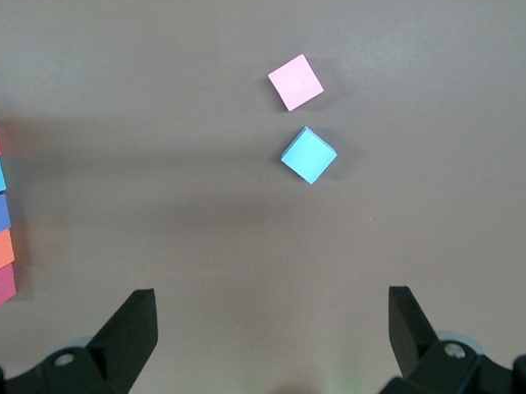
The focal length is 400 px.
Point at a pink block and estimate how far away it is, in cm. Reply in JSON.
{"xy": [295, 80], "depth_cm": 57.2}
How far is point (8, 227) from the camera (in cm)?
67.4
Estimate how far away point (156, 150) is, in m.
0.651
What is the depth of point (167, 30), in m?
0.620
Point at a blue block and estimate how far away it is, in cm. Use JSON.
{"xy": [309, 155], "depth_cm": 58.9}
